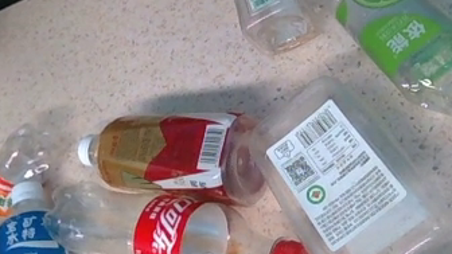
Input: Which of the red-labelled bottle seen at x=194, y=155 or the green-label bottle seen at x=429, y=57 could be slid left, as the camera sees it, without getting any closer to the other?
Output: The red-labelled bottle.
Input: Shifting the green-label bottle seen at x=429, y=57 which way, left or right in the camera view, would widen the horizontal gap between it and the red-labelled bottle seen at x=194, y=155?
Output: Right.
